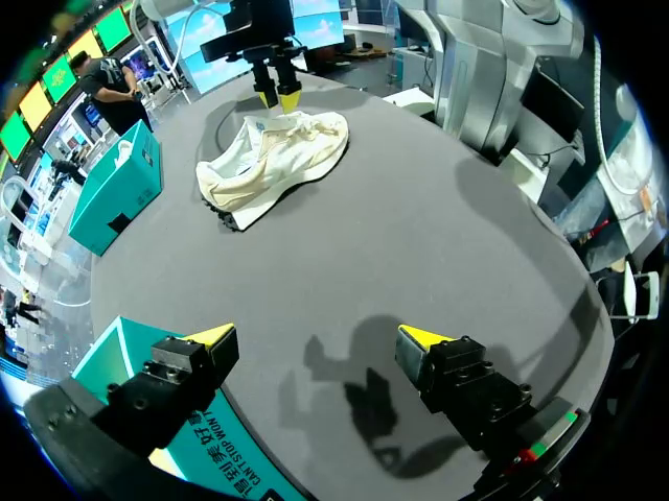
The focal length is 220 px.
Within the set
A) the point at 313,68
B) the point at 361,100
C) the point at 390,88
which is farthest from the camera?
the point at 313,68

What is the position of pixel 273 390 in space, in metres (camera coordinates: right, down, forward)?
(-0.065, 0.176, 0.227)

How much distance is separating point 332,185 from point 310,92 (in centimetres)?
41.2

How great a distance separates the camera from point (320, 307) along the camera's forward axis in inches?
10.57

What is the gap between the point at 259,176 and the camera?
0.291m

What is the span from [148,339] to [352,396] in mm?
242

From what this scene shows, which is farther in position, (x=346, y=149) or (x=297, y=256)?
(x=346, y=149)

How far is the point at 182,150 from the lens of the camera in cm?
51.5

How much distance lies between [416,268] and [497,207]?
0.664ft

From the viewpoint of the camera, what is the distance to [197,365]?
0.065 metres

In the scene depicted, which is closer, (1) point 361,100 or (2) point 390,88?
(1) point 361,100

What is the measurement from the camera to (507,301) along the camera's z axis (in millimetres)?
226

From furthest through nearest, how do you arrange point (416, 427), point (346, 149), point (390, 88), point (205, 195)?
point (390, 88) → point (346, 149) → point (205, 195) → point (416, 427)

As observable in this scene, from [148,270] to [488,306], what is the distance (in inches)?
22.90

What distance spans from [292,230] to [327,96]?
1.444 ft

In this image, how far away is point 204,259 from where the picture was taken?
0.327 m

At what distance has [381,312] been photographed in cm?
25.5

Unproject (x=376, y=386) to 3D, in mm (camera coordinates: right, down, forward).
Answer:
(59, 160, 215)

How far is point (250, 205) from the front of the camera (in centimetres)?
32.0

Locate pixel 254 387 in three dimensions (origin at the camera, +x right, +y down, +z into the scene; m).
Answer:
(-0.090, 0.177, 0.230)

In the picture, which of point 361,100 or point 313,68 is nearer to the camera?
point 361,100

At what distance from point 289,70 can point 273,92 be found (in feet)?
0.227

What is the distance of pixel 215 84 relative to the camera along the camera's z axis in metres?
1.785
